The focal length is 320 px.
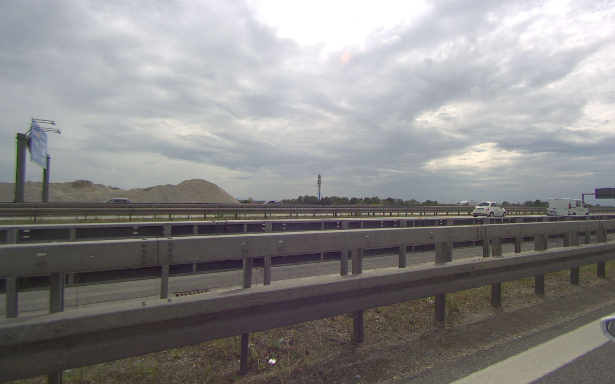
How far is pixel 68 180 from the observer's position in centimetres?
7496

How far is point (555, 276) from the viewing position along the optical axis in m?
6.60

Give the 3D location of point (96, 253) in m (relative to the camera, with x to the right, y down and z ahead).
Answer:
(-5.14, 1.38, 7.60)

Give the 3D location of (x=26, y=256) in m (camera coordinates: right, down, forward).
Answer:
(-6.34, 1.35, 7.05)

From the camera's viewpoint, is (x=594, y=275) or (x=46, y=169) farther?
(x=46, y=169)

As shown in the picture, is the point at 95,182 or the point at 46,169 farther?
the point at 95,182

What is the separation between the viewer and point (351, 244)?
10.4 ft

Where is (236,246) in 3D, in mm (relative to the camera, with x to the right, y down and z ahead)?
(-2129, 1446, 9134)

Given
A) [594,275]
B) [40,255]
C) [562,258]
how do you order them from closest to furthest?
1. [562,258]
2. [594,275]
3. [40,255]

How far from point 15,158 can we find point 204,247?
31636 millimetres

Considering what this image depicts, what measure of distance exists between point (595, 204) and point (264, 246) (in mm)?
67699

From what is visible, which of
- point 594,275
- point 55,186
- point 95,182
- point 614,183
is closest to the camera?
point 594,275

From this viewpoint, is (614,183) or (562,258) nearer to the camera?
(562,258)

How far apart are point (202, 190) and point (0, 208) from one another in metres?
66.6

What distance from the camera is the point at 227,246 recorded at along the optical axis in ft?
29.6

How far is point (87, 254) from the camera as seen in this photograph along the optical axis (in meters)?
7.43

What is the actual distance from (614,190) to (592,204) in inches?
599

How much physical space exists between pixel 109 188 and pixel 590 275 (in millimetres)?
87409

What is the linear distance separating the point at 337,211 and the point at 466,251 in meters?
18.7

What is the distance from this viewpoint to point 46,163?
42273mm

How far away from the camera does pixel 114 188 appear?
253 feet

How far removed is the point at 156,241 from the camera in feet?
12.3

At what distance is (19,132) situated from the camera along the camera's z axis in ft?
95.3
